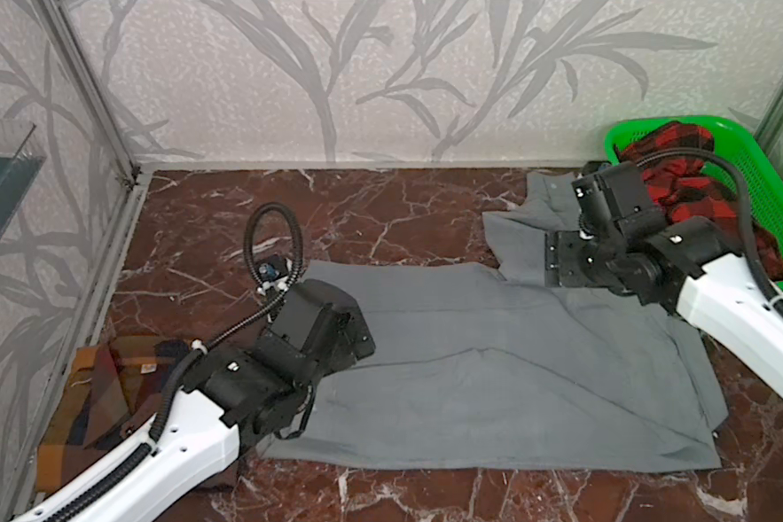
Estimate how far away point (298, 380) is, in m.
0.60
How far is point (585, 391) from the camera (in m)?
0.94
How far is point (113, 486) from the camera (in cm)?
46.3
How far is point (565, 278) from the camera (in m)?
0.76
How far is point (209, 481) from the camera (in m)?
0.53
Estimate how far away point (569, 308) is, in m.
1.04
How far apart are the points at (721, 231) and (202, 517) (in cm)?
71.3
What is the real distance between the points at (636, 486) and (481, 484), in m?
0.21
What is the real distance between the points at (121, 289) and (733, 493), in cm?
96.6
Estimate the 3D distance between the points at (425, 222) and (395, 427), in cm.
38.7
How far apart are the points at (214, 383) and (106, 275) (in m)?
0.68
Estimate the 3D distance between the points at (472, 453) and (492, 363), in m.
0.14
